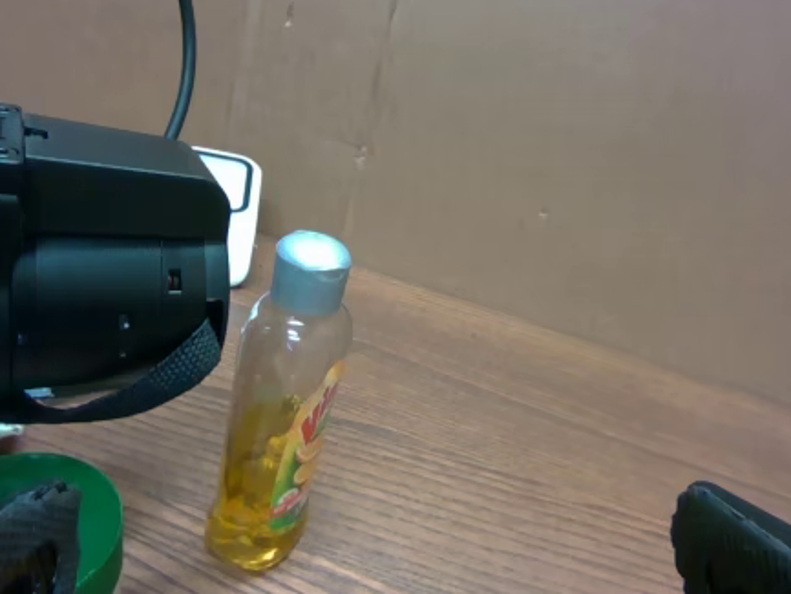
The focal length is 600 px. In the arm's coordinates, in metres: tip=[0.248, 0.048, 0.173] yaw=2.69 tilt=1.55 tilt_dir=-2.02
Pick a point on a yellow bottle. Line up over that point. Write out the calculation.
Yellow bottle: pixel (296, 331)
Spot straight below the gripper: below the image
Offset right in the image ≈ -0.027 m
Offset up in the image ≈ 0.139 m
Image right, in the arm's axes = (cos(yaw), sin(yaw)) = (cos(2.69), sin(2.69)) = (-0.900, 0.436)
Image up, in the arm's axes = (-sin(yaw), cos(yaw)) = (-0.436, -0.900)
Move = offset right * image right + offset up * image up = -0.027 * (-0.900, 0.436) + 0.139 * (-0.436, -0.900) = (-0.036, -0.137) m
Target = tip + move = (0.248, 0.048) + (-0.036, -0.137) = (0.212, -0.089) m
Length of the move = sqrt((-0.036)^2 + (-0.137)^2) = 0.142 m
Lined up before the move (within 0.02 m)? 0.142 >= 0.02, so no
